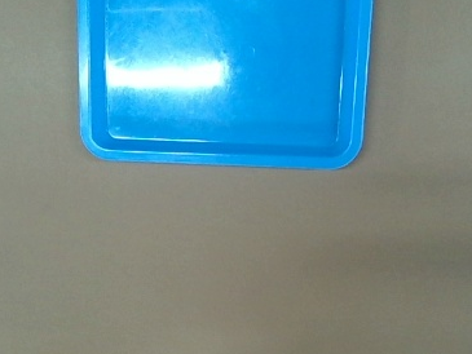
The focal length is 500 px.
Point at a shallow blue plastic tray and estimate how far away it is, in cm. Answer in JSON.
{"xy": [224, 35], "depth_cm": 59.4}
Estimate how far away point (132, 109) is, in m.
0.613
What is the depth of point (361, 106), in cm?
57.6
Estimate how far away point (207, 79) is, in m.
0.603
